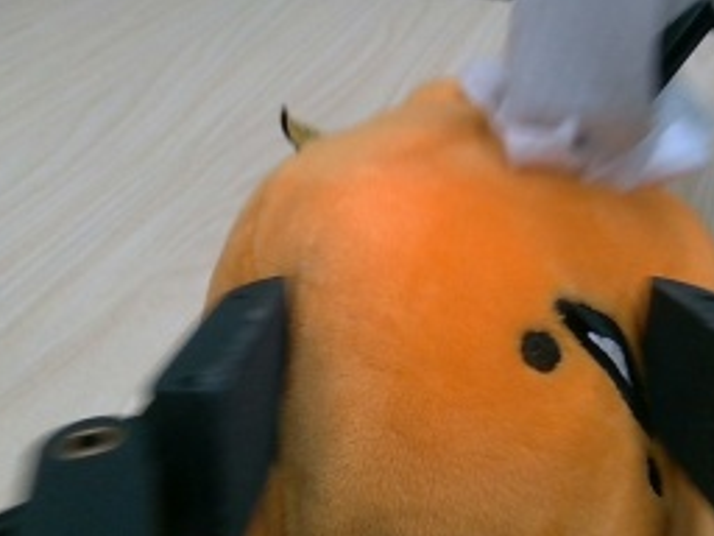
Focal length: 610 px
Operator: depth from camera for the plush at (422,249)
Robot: around 0.105 m
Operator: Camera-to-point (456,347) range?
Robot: around 0.099 m
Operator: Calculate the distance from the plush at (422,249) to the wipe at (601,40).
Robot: around 0.050 m
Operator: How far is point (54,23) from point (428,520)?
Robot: around 0.443 m
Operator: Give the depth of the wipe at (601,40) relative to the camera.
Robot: around 0.105 m
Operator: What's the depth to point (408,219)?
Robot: around 0.106 m
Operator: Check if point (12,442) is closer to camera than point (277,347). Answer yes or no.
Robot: no
